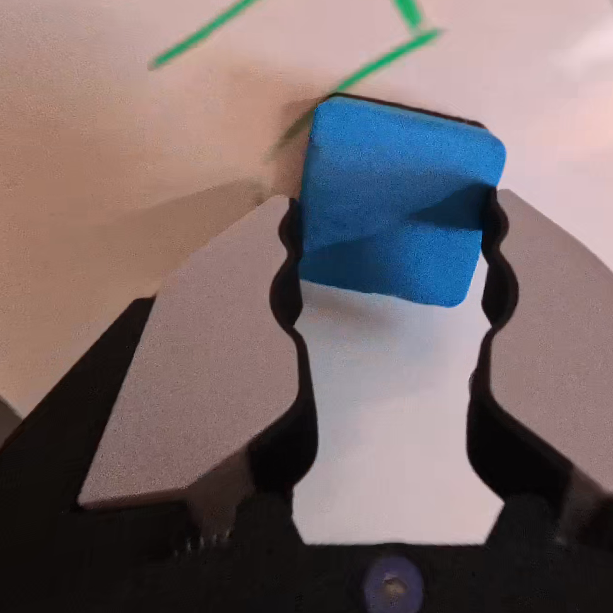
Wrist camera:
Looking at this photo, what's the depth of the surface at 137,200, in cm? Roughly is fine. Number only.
16

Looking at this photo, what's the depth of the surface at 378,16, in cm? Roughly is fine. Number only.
12

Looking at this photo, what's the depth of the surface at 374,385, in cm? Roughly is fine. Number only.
18

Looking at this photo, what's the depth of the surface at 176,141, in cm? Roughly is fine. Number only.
15

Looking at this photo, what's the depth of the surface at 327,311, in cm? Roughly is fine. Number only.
17

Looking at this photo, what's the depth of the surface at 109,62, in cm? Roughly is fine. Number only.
14

